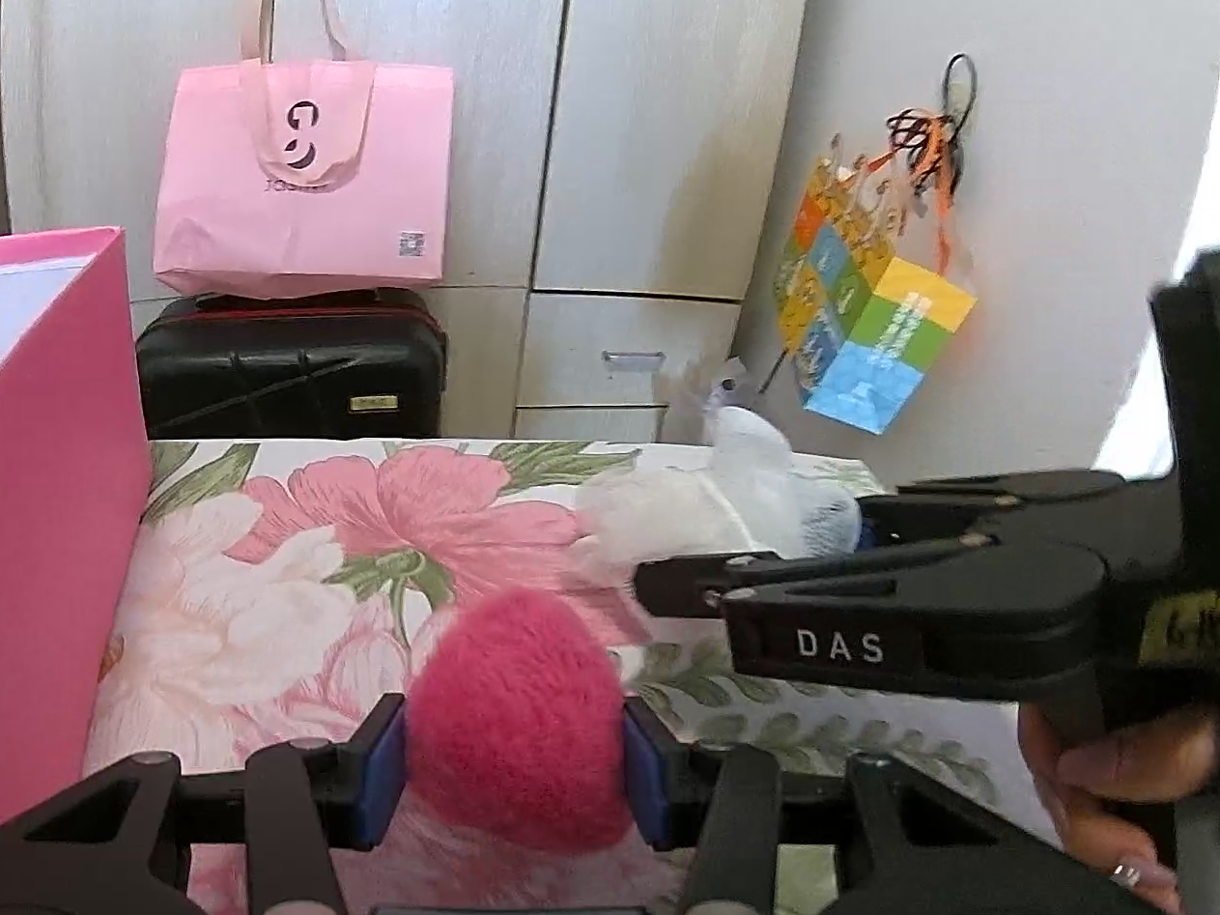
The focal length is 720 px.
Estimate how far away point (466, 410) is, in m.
1.043
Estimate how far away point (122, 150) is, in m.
0.685
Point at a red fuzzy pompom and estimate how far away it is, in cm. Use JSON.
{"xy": [517, 699], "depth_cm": 13.3}
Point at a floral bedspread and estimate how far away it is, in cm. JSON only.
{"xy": [297, 577], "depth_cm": 24.7}
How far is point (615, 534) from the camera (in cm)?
21.6
